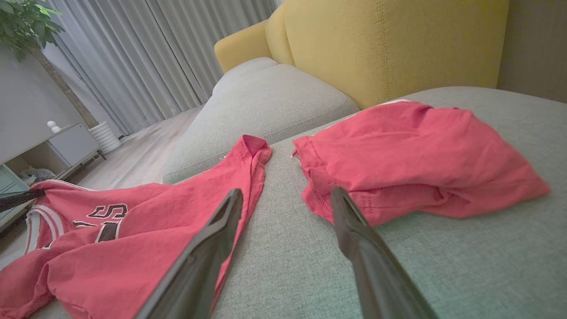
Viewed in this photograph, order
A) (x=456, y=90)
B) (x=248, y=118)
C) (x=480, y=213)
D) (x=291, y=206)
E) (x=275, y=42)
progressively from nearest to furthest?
(x=480, y=213) < (x=291, y=206) < (x=456, y=90) < (x=248, y=118) < (x=275, y=42)

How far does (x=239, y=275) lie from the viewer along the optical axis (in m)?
0.171

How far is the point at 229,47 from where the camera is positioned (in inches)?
93.20

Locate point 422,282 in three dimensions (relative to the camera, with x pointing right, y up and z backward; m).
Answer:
(0.084, -0.064, -0.130)

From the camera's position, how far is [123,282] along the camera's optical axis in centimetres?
18.0

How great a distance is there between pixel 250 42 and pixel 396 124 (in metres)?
2.570

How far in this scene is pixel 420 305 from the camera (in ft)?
0.184

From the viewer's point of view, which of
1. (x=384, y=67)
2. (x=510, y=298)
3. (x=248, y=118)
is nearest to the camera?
(x=510, y=298)

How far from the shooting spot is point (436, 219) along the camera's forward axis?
0.518ft

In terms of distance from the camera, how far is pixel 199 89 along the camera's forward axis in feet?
10.770

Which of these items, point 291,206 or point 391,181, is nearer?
point 391,181

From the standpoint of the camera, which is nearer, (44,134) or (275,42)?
(275,42)

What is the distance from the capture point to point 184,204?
0.248 metres

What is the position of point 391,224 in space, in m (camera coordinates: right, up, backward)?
(0.082, -0.036, -0.166)

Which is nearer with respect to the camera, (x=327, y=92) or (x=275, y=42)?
(x=327, y=92)

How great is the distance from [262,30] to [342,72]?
6.937 feet

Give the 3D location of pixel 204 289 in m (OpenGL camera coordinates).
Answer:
(-0.024, -0.034, -0.066)

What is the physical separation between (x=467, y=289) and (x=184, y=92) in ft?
12.417

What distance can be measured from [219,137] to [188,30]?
320.1 centimetres

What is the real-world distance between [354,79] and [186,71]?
3.298m

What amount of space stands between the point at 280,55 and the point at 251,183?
1.745 meters

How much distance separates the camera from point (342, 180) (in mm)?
169

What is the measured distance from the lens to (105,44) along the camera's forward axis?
283.6 centimetres
